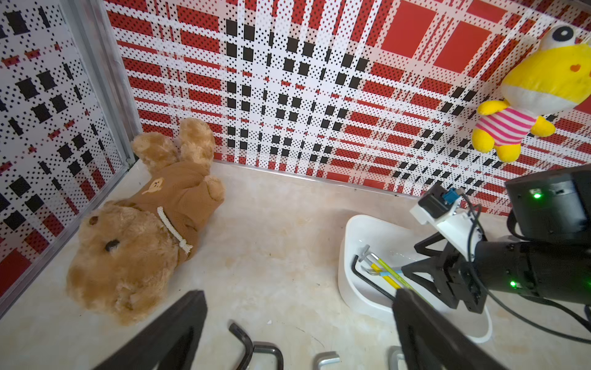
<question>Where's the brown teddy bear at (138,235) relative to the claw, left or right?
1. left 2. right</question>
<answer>1.</answer>
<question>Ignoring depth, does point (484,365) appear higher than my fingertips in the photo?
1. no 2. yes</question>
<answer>1.</answer>
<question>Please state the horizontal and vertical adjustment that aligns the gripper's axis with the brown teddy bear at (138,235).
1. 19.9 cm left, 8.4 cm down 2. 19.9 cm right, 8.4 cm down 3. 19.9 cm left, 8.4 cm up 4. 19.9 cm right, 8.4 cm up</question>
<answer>1.</answer>
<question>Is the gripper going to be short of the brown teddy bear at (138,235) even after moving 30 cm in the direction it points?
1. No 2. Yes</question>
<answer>1.</answer>
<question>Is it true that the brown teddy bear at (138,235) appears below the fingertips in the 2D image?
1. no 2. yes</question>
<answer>1.</answer>
